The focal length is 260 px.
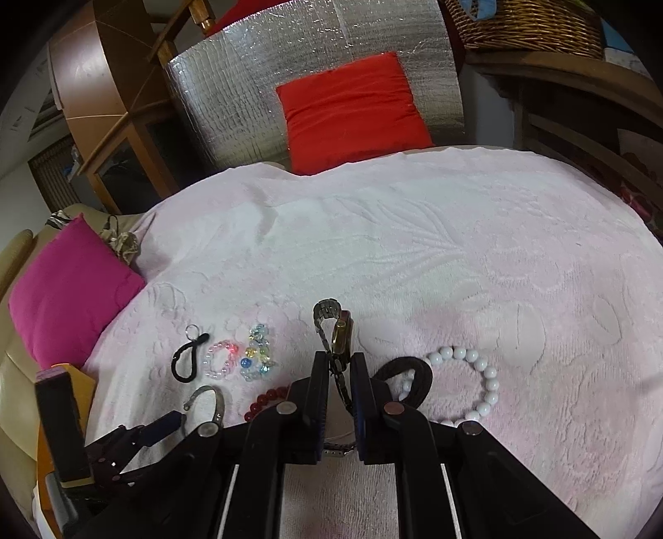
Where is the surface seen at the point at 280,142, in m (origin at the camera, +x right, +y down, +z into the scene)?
(-0.207, -0.561, 0.816)

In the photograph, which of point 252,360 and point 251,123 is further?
point 251,123

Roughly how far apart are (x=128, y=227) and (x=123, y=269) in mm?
323

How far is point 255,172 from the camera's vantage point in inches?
20.69

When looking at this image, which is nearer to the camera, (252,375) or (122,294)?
(252,375)

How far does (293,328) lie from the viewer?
0.228 m

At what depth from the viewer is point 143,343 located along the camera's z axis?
296 millimetres

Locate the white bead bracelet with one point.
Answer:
[477,381]

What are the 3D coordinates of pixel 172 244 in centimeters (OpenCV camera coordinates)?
(-39.1, -11.5, 51.2)

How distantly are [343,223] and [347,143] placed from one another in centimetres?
39.5

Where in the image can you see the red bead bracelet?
[263, 402]

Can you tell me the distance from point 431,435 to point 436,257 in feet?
0.658

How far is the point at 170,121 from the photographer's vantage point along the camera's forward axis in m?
0.656

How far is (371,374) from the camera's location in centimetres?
17.7

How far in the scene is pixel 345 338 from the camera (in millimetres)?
127

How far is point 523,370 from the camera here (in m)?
0.139

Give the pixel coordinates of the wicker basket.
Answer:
(526, 24)

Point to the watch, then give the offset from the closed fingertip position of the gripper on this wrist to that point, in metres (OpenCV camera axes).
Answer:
(341, 332), offset (0.002, -0.017, -0.001)

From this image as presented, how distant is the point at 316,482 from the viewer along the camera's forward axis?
134 mm

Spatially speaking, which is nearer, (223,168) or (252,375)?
(252,375)

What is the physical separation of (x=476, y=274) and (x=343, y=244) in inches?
6.04

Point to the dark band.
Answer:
[407,375]
